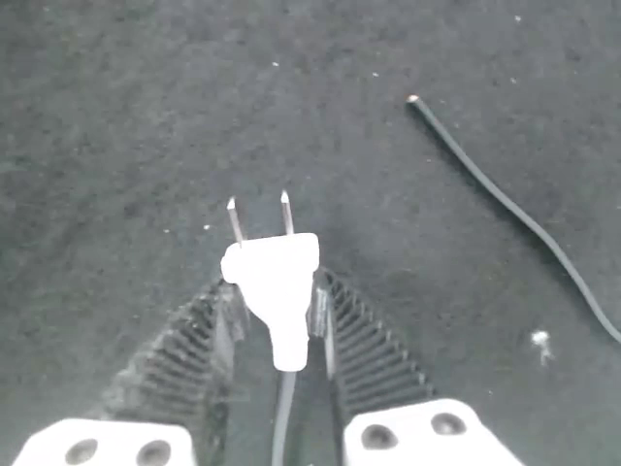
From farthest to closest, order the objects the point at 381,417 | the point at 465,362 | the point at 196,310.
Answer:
the point at 465,362, the point at 196,310, the point at 381,417

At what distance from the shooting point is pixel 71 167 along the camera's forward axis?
0.418 feet

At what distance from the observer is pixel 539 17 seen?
137 millimetres

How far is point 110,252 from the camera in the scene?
5.25 inches

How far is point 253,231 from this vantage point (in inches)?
5.43

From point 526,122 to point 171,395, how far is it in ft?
0.428

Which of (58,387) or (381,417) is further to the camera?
(58,387)

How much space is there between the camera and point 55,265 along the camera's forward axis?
5.20 inches

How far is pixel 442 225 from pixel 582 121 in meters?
0.057

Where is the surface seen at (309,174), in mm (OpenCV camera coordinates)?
(1, -16, 136)

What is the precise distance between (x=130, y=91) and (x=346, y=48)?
2.51 inches

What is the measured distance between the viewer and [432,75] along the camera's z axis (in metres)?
0.136

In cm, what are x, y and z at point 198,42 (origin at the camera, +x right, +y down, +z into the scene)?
(-3.0, -5.2, 12.5)

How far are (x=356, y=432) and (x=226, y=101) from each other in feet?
0.313

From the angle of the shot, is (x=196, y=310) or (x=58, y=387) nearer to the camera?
(x=196, y=310)

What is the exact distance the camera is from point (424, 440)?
0.239 feet

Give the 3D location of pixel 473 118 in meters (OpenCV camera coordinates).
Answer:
(0.053, -0.034, 0.140)

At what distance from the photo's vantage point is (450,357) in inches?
6.11

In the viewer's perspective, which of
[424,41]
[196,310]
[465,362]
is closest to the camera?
[196,310]

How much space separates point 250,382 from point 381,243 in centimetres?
6.4

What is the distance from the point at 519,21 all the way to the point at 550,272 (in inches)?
3.27

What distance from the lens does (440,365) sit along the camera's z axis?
0.155 m
